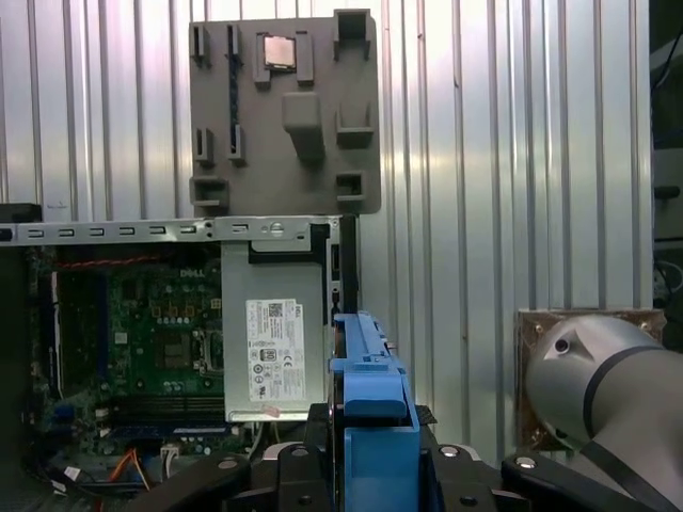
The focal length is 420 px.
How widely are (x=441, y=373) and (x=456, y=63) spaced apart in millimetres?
352

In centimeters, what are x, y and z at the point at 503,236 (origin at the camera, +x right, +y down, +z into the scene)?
(18.4, -2.9, 47.6)

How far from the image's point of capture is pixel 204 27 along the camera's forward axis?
1.465 feet

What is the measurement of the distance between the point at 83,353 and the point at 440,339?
1.232ft

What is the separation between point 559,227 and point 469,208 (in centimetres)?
10.6

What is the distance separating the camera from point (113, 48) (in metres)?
0.47

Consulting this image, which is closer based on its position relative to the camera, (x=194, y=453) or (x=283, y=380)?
(x=283, y=380)

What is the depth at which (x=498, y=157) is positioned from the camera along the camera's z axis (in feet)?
1.56

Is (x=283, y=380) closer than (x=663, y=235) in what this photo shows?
Yes

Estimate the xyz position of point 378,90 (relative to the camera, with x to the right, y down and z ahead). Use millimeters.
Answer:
(43, -193, 473)

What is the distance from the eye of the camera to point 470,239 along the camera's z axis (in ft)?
1.56

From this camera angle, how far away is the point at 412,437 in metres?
0.12

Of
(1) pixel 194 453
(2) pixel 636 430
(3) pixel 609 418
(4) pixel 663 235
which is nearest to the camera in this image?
(2) pixel 636 430

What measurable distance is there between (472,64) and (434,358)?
33.5cm

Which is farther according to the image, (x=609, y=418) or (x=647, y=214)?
(x=647, y=214)

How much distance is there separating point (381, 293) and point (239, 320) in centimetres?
20.0

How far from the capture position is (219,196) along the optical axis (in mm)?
458

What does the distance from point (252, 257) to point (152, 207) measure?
23.1 centimetres

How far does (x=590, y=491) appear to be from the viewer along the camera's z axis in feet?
0.32

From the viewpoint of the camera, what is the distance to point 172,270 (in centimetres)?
45.9

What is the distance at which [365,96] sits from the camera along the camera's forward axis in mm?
466

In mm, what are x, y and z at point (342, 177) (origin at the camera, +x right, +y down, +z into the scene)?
(2, -88, 441)

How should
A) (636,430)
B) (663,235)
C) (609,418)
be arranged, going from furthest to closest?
(663,235) → (609,418) → (636,430)
